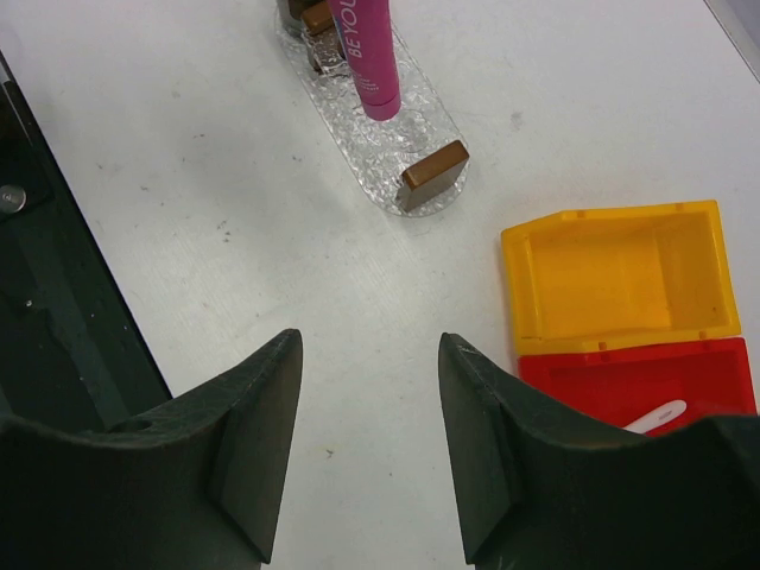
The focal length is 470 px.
1. With 30 centimetres more along my pointing direction, would I still be short of the pink toothpaste tube at pixel column 362, row 20?
No.
